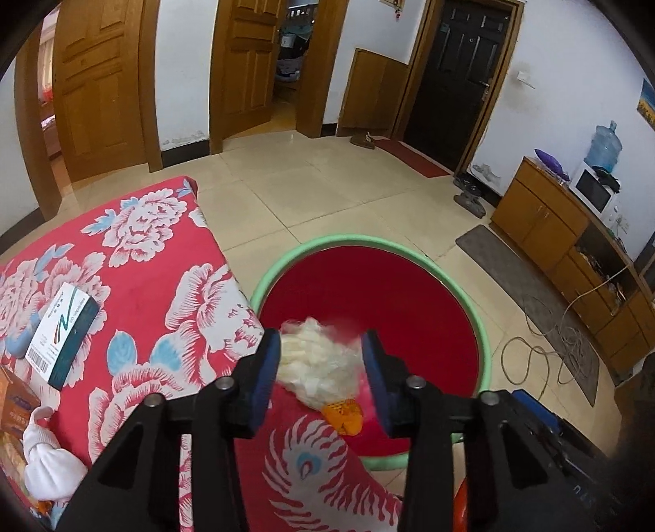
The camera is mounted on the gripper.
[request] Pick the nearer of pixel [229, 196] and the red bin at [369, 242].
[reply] The red bin at [369, 242].
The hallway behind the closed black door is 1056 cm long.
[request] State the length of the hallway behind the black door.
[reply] The hallway is 1056 cm long.
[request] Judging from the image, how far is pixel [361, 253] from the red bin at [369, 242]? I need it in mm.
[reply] 17 millimeters.
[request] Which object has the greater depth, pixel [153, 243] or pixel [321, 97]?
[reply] Pixel [321, 97].
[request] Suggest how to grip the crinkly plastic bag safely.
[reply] Pinch gently, avoid tearing it
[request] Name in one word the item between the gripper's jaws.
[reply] Bag
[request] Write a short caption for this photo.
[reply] Robot gripper at work in a tiled living room
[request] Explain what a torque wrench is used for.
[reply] It tightens a bolt or nut to a specific torque.
